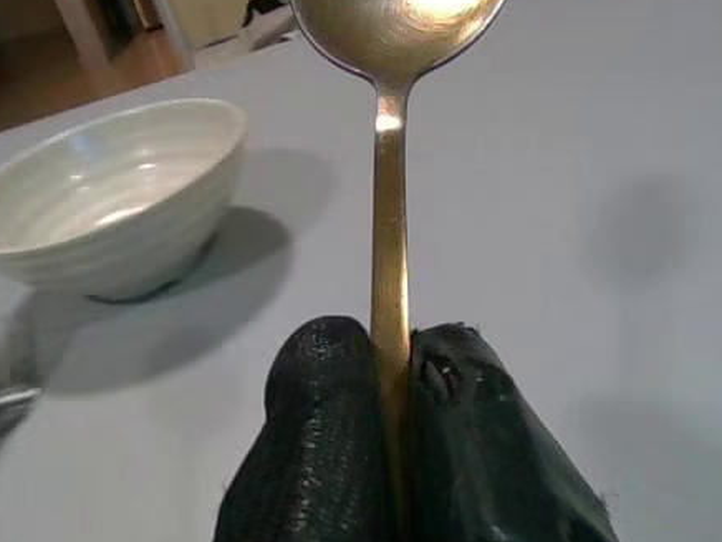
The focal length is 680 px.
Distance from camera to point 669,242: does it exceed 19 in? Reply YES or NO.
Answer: NO
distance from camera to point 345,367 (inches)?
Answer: 3.1
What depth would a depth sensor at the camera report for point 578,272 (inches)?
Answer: 11.7
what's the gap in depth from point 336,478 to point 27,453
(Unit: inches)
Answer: 8.5
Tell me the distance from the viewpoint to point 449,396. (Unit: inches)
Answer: 3.0
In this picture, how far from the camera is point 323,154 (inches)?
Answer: 17.5
